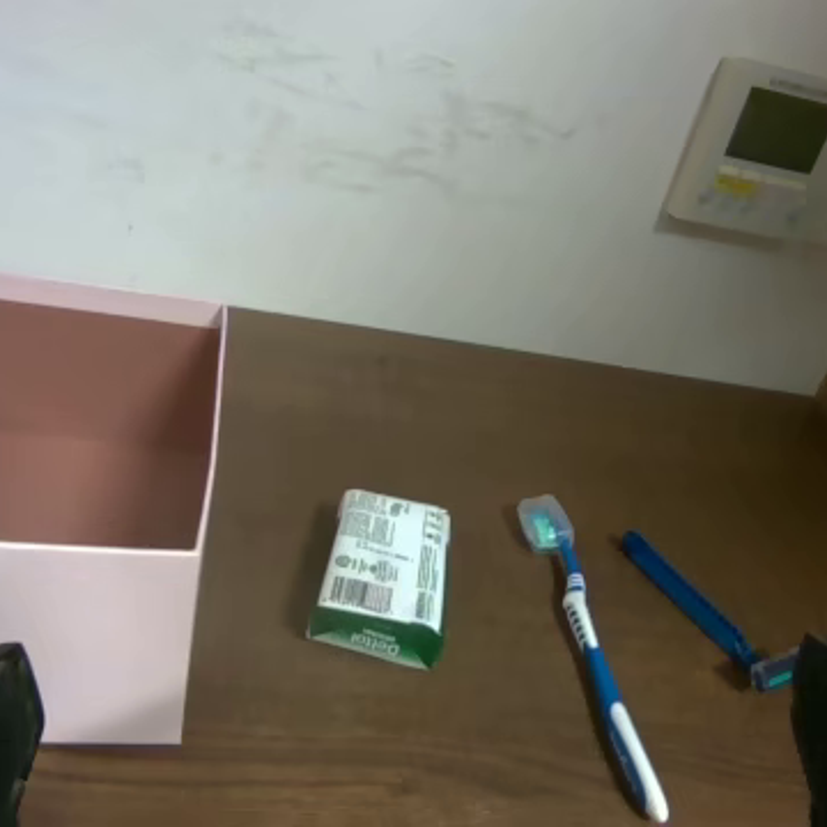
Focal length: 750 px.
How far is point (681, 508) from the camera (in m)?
0.492
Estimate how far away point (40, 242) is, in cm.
57.2
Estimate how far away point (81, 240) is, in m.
0.575
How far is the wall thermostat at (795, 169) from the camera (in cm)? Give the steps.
Physical span: about 12.3 cm
Endpoints: (779, 236), (818, 78)
Span in pixels = sqrt((818 - 779)^2 + (236 - 78)^2) = 163 px
Depth = focal length * physical span / span in pixels = 750 * 12.3 / 163 = 56.6 cm
